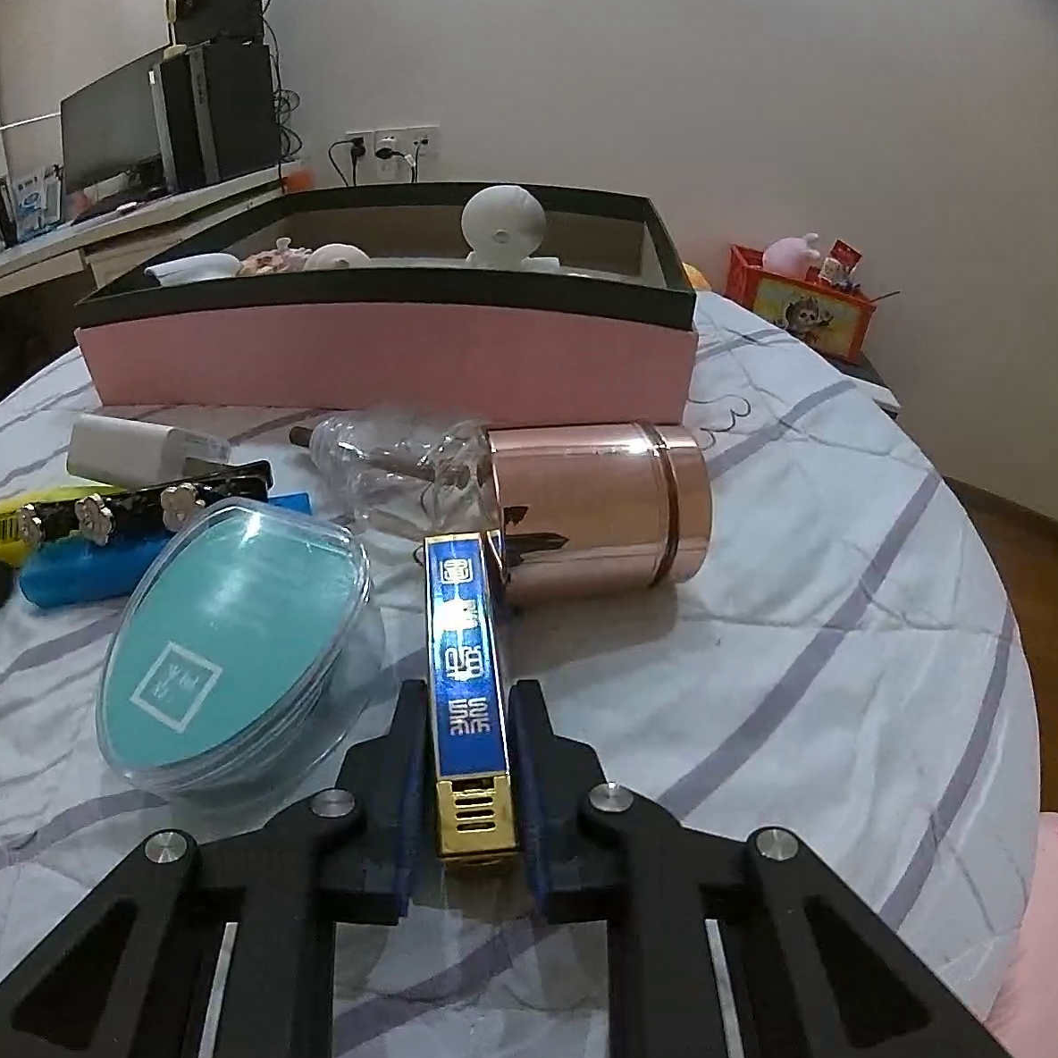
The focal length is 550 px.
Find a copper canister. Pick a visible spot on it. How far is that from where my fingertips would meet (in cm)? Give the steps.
Where the fingertips would meet: at (470, 712), depth ≈ 12.9 cm
Copper canister: at (599, 503), depth ≈ 11.8 cm
Forward = object depth - fingertip depth = 11.8 - 12.9 = -1.1 cm
Right of the fingertips ≈ 2.8 cm
Down from the fingertips ≈ -4.9 cm
Total distance = sqrt(forward^2 + right^2 + down^2) = sqrt((-1.1)^2 + 2.8^2 + (-4.9)^2) = 5.7 cm
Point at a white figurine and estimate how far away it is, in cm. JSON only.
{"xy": [505, 226], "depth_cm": 23.1}
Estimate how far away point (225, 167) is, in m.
0.922
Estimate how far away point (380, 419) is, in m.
0.187
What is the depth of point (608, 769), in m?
0.108
